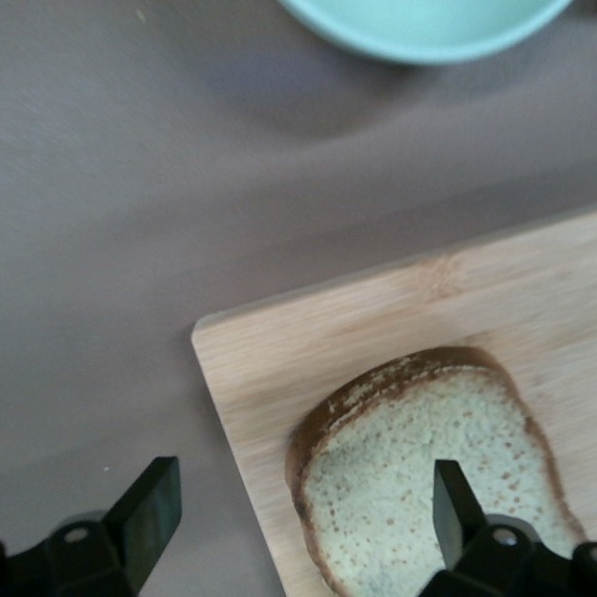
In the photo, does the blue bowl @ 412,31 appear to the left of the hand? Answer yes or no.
no
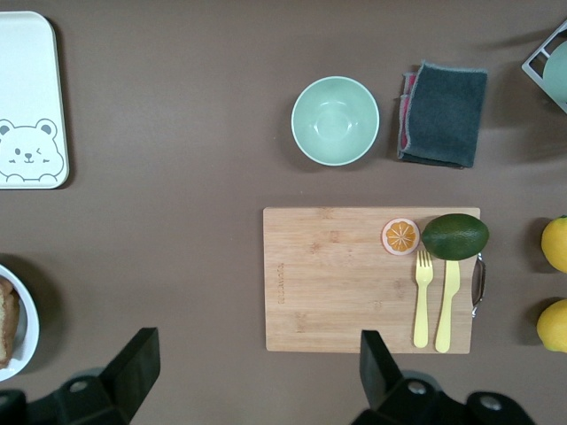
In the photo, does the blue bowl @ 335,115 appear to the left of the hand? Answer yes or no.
no
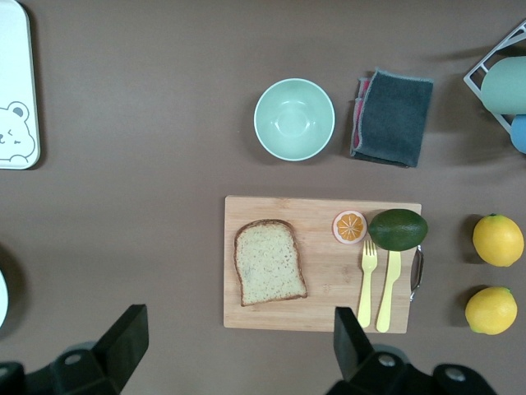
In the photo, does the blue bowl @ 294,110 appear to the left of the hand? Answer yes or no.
no
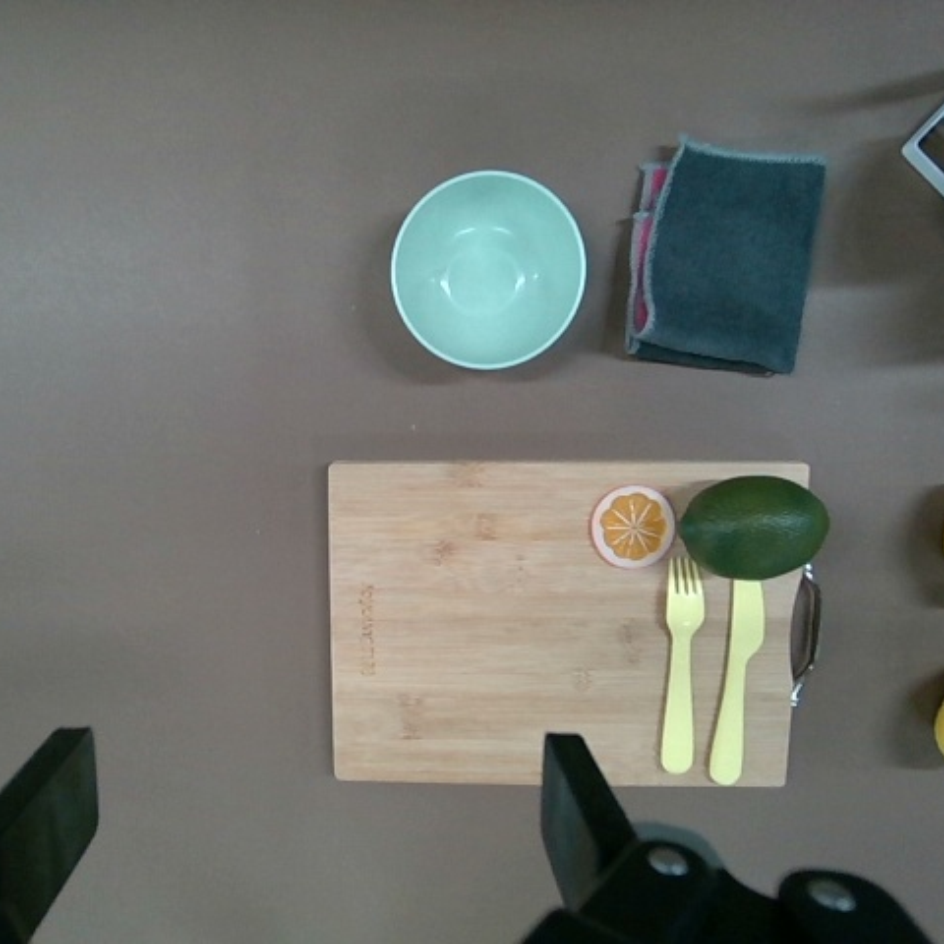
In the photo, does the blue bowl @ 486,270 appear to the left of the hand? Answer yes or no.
no
